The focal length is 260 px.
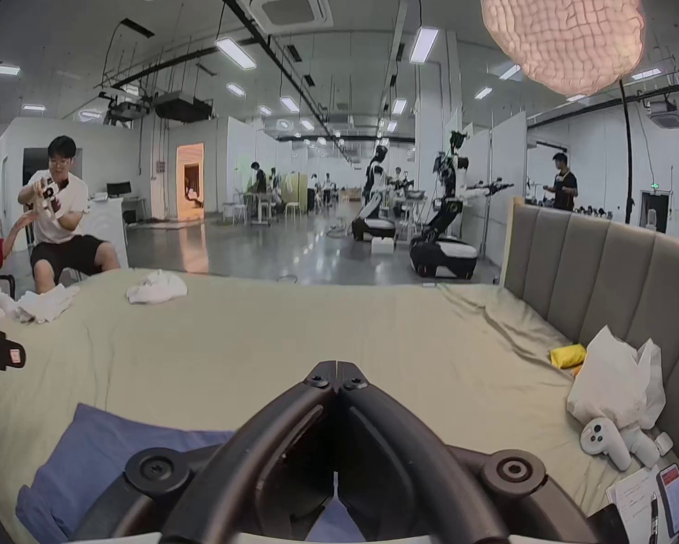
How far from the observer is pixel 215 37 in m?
3.318

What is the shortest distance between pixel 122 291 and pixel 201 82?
7340 millimetres

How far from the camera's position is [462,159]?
2.089 meters

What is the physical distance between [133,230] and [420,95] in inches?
297.53

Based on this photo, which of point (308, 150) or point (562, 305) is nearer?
point (562, 305)

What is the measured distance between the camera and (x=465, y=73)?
4.701m

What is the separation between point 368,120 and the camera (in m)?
6.567

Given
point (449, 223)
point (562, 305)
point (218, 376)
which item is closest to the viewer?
point (218, 376)

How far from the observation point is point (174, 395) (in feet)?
1.325

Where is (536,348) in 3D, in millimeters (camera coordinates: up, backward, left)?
(-208, -529, -508)

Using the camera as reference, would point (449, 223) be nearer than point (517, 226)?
No

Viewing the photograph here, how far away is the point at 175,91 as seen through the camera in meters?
4.481

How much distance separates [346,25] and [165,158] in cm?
603.4

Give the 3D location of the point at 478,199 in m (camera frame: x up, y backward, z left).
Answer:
(1.007, -3.289, -2.007)

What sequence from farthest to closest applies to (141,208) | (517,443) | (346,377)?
(141,208), (517,443), (346,377)

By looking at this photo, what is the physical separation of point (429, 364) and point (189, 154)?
790.8 cm

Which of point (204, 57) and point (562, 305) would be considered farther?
point (204, 57)

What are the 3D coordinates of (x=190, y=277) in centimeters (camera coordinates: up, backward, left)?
(-3.3, -104.5, 66.7)

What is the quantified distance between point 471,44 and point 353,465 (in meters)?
7.619

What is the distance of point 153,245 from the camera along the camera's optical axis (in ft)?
12.276

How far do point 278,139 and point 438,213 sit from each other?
564.1 centimetres

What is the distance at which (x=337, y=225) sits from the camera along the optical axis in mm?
5251

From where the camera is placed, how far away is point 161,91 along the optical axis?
476.5 centimetres
